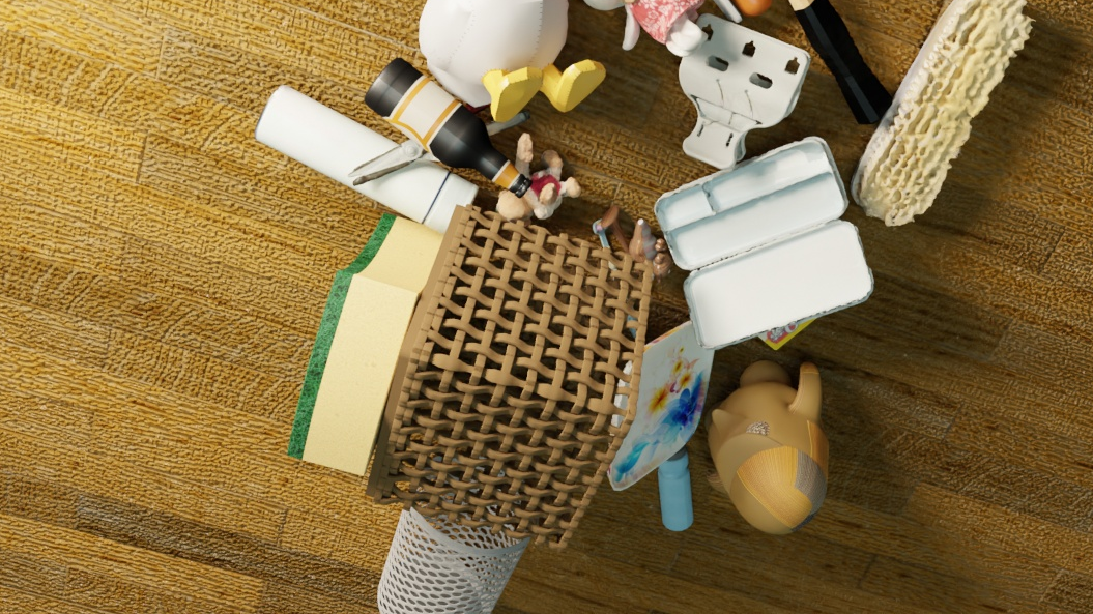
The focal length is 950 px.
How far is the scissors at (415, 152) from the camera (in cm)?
99.1
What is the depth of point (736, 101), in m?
0.947
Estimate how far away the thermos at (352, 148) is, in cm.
101.2
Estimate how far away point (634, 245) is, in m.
1.050
